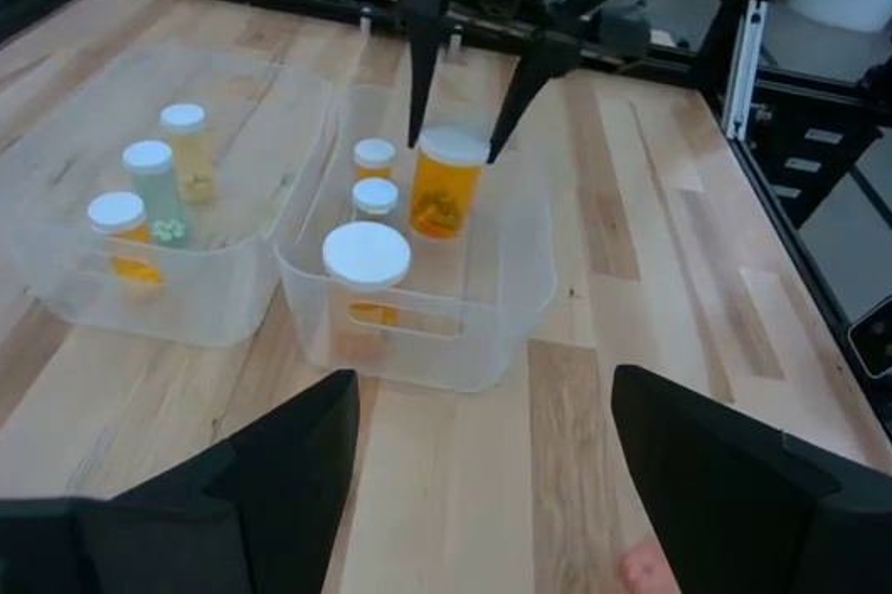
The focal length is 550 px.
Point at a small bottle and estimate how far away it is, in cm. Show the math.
Pixel: (182, 115)
Endpoints: (180, 103), (198, 202)
Size in the image = √((198 − 180)² + (202 − 103)²) = 101 px
Real size ≈ 7.0 cm
Depth = focal length × real size / size in the image = 550 × 7.0 / 101 = 38.1 cm
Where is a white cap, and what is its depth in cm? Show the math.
Pixel: (366, 248)
Endpoints: (323, 257), (409, 257)
Size in the image = 409 − 323 = 86 px
Real size ≈ 4.3 cm
Depth = focal length × real size / size in the image = 550 × 4.3 / 86 = 27.5 cm
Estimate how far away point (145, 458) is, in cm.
26.1
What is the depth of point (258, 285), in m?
0.296
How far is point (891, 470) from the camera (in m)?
0.322
